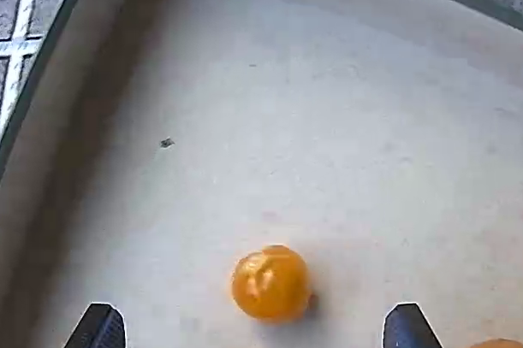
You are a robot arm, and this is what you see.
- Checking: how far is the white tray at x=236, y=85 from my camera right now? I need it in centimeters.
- Its depth is about 16.1cm.
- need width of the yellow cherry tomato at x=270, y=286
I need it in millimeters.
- That'd be about 21mm.
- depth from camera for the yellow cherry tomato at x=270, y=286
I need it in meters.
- The yellow cherry tomato at x=270, y=286 sits about 0.136m away.
